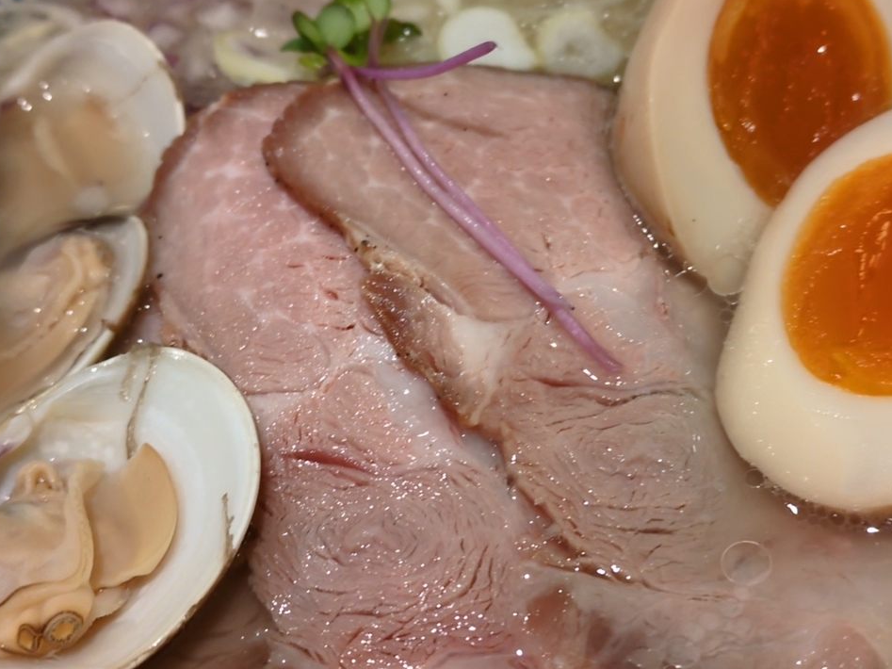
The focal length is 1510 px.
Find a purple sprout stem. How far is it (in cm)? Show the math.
Position in the image: (464, 210)
Endpoints: (327, 51), (616, 373)
Size in the image = sqrt((616 - 327)^2 + (373 - 51)^2) = 433 px
Actual size: about 5.8 cm
Distance from the camera = focal length * actual size / size in the image = 1510 * 5.8 / 433 = 20.2 cm
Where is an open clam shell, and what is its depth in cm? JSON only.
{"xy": [111, 436], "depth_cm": 18.6}
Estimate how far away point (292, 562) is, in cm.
18.4
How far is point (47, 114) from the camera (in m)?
0.220
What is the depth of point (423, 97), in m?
0.217
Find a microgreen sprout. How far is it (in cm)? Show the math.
Position in the image: (384, 112)
Endpoints: (327, 4), (608, 373)
Size in the image = sqrt((608 - 327)^2 + (373 - 4)^2) = 464 px
Actual size: about 6.7 cm
Distance from the camera = focal length * actual size / size in the image = 1510 * 6.7 / 464 = 21.8 cm
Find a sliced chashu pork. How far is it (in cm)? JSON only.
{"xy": [379, 527], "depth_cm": 18.5}
